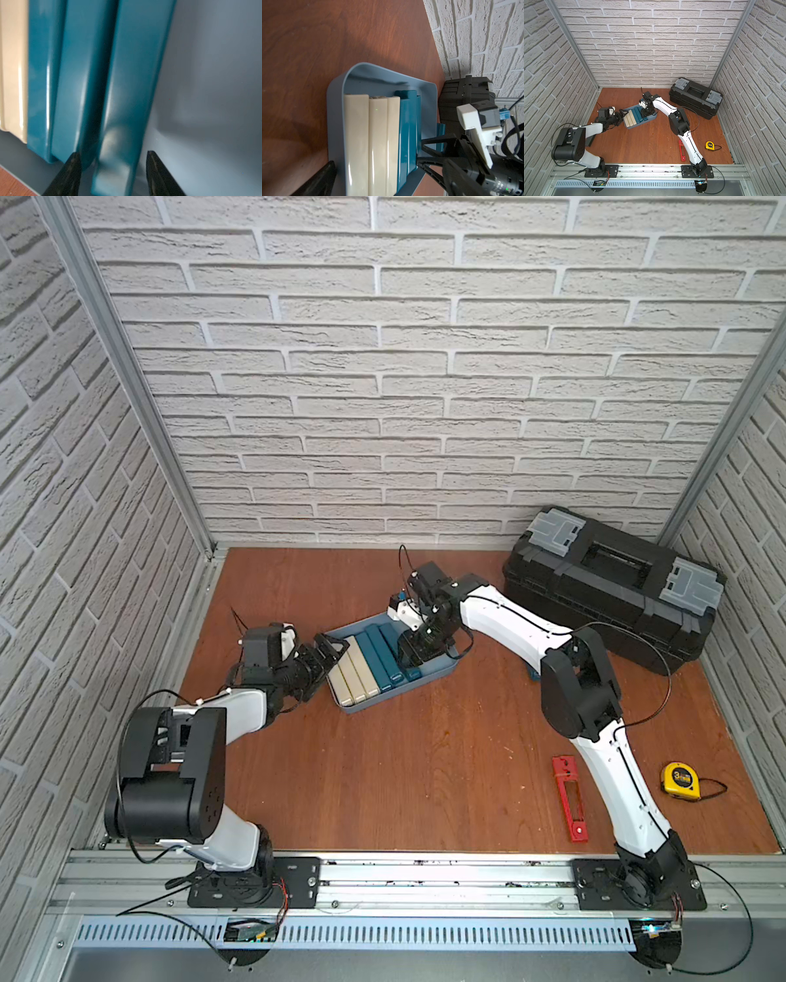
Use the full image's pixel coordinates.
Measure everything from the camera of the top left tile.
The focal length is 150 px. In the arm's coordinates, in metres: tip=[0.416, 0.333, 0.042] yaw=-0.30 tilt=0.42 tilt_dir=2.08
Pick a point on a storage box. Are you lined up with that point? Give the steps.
Storage box: at (229, 62)
Where the gripper would land: (117, 162)
Offset right in the picture ≈ 0.063 m
Offset up in the picture ≈ 0.061 m
Picture right, in the arm's axes = (cos(yaw), sin(yaw)) = (cos(-0.30), sin(-0.30)) = (0.955, -0.296)
Picture up, in the arm's axes = (-sin(yaw), cos(yaw)) = (0.296, 0.955)
Move = offset right × picture right + offset up × picture up = 0.063 × (0.955, -0.296) + 0.061 × (0.296, 0.955) = (0.078, 0.040) m
Goal = tip + move = (0.416, 0.333) + (0.078, 0.040) = (0.494, 0.373) m
Distance to move = √(0.078² + 0.040²) = 0.088 m
Lined up (within 0.02 m)? 0.088 ≥ 0.02, so no
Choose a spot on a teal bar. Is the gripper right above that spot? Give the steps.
Teal bar: at (129, 85)
Where the gripper would land: (117, 162)
Offset right in the picture ≈ 0.009 m
Offset up in the picture ≈ 0.050 m
Picture right, in the arm's axes = (cos(yaw), sin(yaw)) = (cos(-0.30), sin(-0.30)) = (0.955, -0.296)
Picture up, in the arm's axes = (-sin(yaw), cos(yaw)) = (0.296, 0.955)
Move = offset right × picture right + offset up × picture up = 0.009 × (0.955, -0.296) + 0.050 × (0.296, 0.955) = (0.023, 0.045) m
Goal = tip + move = (0.416, 0.333) + (0.023, 0.045) = (0.439, 0.378) m
Distance to move = √(0.023² + 0.045²) = 0.051 m
Lined up (within 0.02 m)? 0.051 ≥ 0.02, so no
